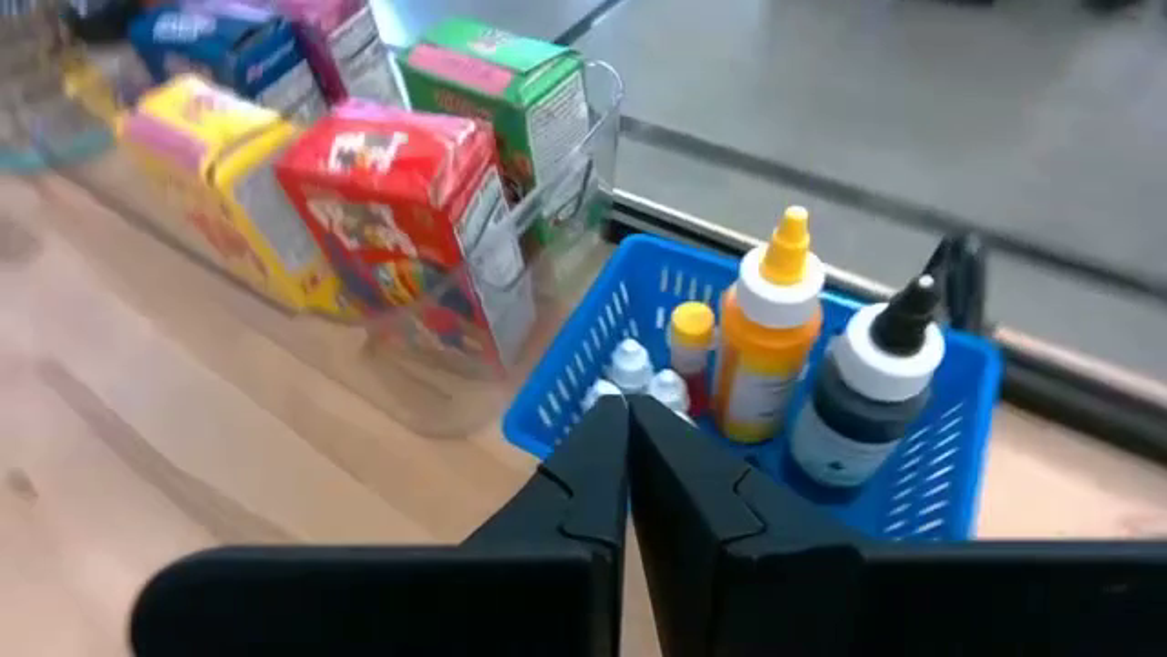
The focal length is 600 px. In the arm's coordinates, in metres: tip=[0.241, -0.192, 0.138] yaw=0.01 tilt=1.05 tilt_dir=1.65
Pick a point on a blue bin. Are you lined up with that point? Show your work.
Blue bin: pixel (947, 395)
Where the gripper would land, going straight down: (656, 629)
Gap right in the picture ≈ 0.123 m
Gap up in the picture ≈ 0.077 m
Picture right, in the arm's axes = (cos(yaw), sin(yaw)) = (cos(0.01), sin(0.01)) = (1.000, 0.010)
Picture up, in the arm's axes = (-sin(yaw), cos(yaw)) = (-0.010, 1.000)
Move = gap right * picture right + gap up * picture up = 0.123 * (1.000, 0.010) + 0.077 * (-0.010, 1.000) = (0.122, 0.078) m
New position = tip + move = (0.241, -0.192) + (0.122, 0.078) = (0.363, -0.114) m
Length of the move = sqrt(0.122^2 + 0.078^2) = 0.145 m
Lined up (within 0.02 m)? 0.145 >= 0.02, so no
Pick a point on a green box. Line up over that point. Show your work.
Green box: pixel (506, 110)
Where the gripper would land, going straight down: (656, 629)
Gap right in the picture ≈ -0.044 m
Gap up in the picture ≈ 0.158 m
Picture right, in the arm's axes = (cos(yaw), sin(yaw)) = (cos(0.01), sin(0.01)) = (1.000, 0.010)
Picture up, in the arm's axes = (-sin(yaw), cos(yaw)) = (-0.010, 1.000)
Move = gap right * picture right + gap up * picture up = -0.044 * (1.000, 0.010) + 0.158 * (-0.010, 1.000) = (-0.046, 0.158) m
New position = tip + move = (0.241, -0.192) + (-0.046, 0.158) = (0.195, -0.034) m
Length of the move = sqrt((-0.046)^2 + 0.158^2) = 0.165 m
Already lined up (within 0.02 m)? 0.165 >= 0.02, so no
